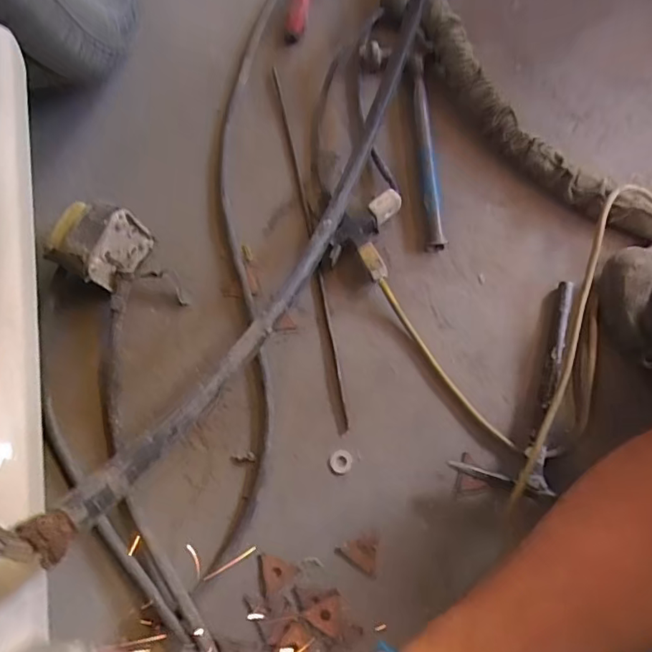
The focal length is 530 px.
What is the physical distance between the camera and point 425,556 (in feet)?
1.74

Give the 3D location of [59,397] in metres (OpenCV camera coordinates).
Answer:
(-0.293, 0.078, 0.579)

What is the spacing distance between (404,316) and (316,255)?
0.12 meters

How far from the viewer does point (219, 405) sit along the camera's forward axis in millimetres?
583

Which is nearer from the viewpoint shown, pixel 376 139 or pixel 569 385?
pixel 569 385

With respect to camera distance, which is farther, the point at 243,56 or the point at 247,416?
the point at 243,56

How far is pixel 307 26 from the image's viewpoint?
2.527 feet

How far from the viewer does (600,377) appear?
0.58m

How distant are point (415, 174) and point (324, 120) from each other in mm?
154

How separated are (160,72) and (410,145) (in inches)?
14.97

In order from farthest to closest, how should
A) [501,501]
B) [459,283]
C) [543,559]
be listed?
1. [459,283]
2. [501,501]
3. [543,559]

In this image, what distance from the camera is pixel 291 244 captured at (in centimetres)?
64.5

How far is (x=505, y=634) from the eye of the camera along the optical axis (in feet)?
0.79

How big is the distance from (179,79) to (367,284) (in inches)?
16.19

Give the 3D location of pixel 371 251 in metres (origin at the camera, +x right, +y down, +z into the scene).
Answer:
(0.051, -0.084, 0.591)

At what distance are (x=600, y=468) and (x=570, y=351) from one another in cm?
29.8

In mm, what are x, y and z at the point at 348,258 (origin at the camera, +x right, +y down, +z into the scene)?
(26, -79, 611)

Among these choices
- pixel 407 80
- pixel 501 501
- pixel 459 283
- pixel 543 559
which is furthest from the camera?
pixel 407 80

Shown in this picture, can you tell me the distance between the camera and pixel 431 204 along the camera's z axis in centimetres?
65.8

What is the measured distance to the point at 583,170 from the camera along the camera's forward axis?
0.64 m

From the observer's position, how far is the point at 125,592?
51.9 centimetres

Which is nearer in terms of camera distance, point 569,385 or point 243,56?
point 569,385

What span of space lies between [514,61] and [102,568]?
907 mm
